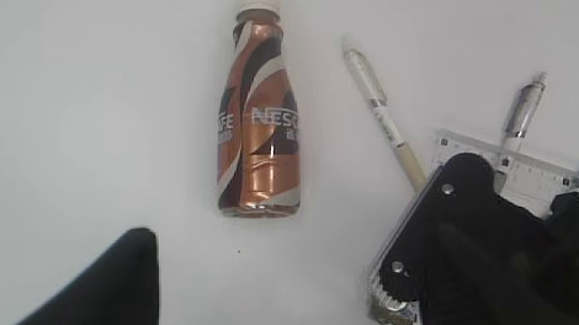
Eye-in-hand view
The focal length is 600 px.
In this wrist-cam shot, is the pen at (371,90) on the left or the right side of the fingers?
right
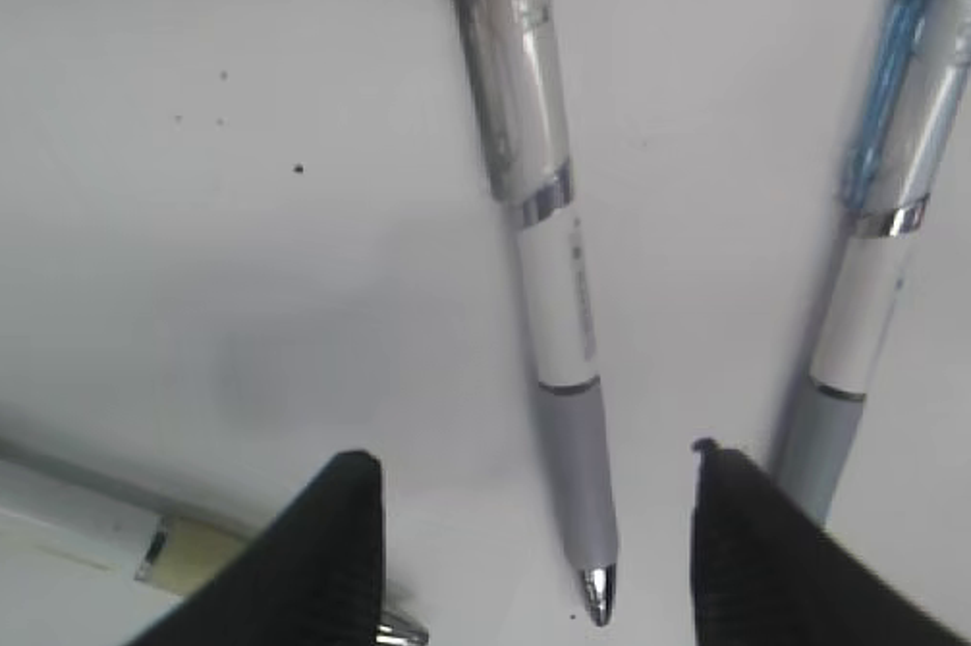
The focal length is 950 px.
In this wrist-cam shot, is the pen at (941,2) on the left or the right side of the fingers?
right
